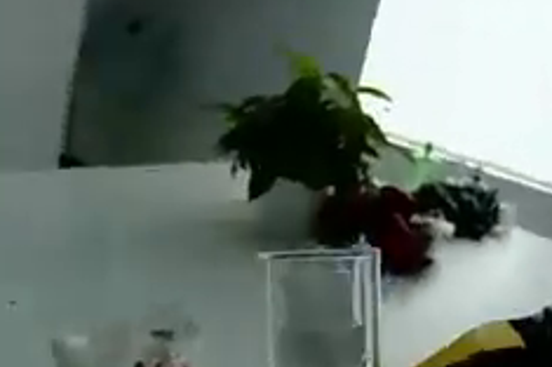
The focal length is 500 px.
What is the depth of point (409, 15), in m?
2.29
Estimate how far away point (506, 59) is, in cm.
209.0
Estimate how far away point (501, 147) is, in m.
2.18
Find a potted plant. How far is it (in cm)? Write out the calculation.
Position in the image: (301, 142)
Edge pixels: (272, 95), (350, 190)
Apparent size = √((350 − 272)² + (190 − 95)²) = 123 px
Physical size ≈ 25.3 cm
Depth = focal length × physical size / apparent size = 500 × 25.3 / 123 = 102.8 cm
